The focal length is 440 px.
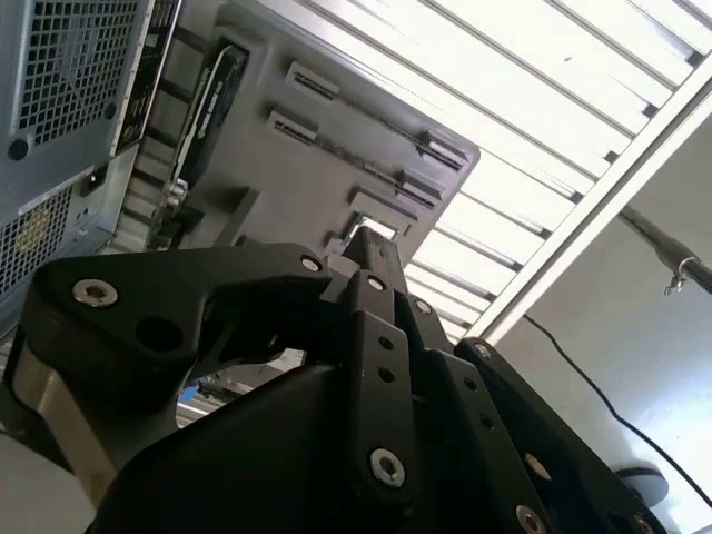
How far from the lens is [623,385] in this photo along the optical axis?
4.558ft

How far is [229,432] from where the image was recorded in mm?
65

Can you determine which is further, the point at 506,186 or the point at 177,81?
the point at 506,186

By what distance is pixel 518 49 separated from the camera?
1.009ft

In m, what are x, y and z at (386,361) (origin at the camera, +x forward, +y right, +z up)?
(0.086, 0.006, -0.019)

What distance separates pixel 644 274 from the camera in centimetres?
117.8

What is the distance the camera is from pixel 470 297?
42.1 centimetres

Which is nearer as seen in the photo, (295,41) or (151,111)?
(295,41)

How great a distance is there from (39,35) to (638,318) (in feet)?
4.772

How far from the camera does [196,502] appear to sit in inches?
2.11

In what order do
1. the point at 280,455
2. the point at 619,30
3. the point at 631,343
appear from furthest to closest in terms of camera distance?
the point at 631,343, the point at 619,30, the point at 280,455

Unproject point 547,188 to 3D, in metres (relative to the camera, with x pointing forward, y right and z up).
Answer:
(0.361, 0.159, 0.064)

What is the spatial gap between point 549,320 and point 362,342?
128.6cm

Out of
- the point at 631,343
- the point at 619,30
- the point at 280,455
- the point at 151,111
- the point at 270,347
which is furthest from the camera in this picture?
the point at 631,343

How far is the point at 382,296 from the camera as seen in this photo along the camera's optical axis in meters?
0.114

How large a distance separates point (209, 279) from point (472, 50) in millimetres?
292

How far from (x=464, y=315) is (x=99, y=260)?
1.280ft

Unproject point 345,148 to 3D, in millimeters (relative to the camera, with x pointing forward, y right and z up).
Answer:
(337, -7, 90)

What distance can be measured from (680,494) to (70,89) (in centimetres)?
253.1

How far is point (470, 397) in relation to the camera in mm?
86

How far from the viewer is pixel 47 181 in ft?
0.762

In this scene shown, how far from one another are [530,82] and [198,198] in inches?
10.76
